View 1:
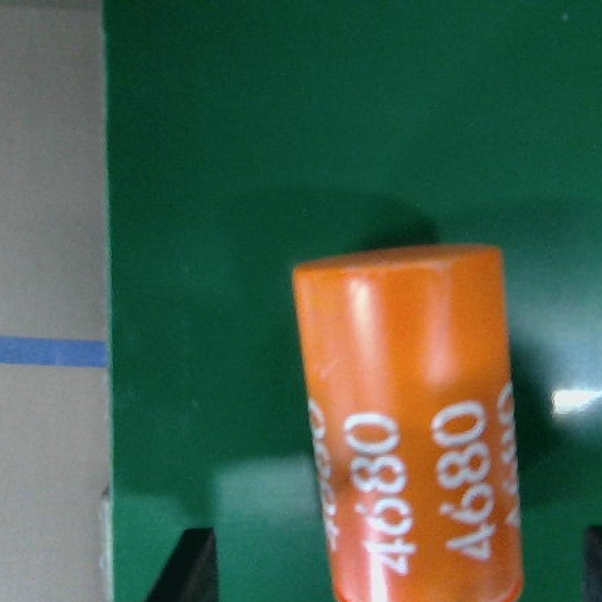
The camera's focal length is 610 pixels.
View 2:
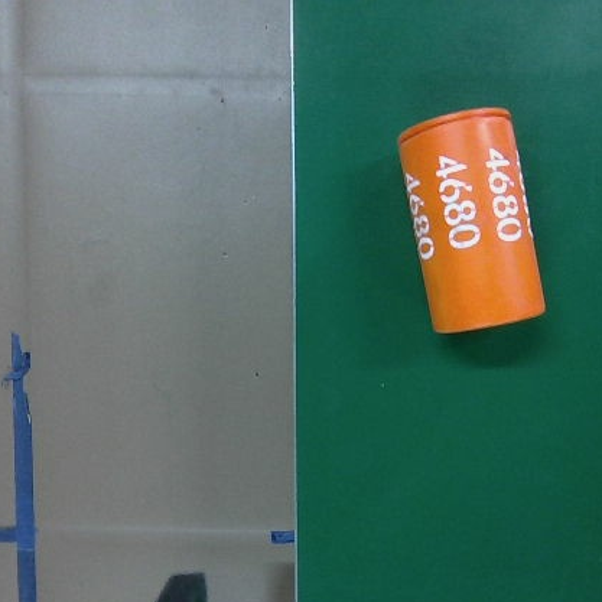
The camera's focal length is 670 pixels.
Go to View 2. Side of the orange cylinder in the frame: right.
